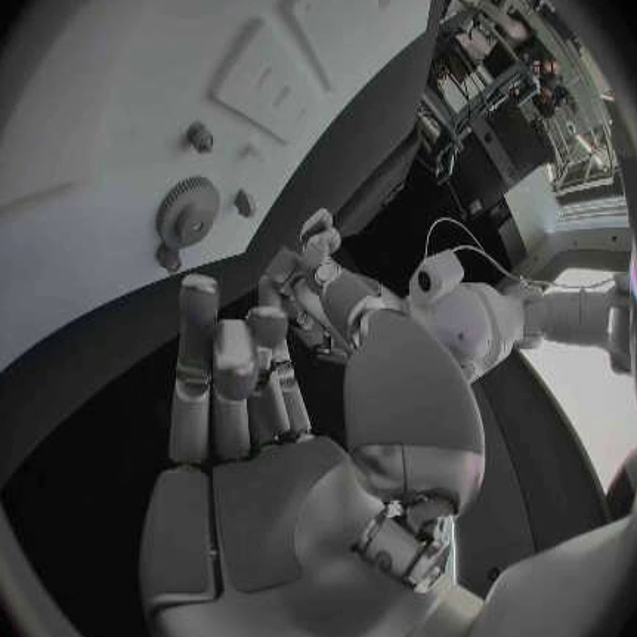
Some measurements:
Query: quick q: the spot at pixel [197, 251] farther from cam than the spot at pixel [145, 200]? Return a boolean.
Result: true
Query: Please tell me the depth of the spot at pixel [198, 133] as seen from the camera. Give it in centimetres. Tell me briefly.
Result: It's about 9.4 cm away.
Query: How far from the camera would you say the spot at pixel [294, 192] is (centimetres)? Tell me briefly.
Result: Roughly 30.8 cm.
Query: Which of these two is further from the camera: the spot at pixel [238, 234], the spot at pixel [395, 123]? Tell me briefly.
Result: the spot at pixel [395, 123]
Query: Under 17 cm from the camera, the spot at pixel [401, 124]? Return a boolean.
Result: false
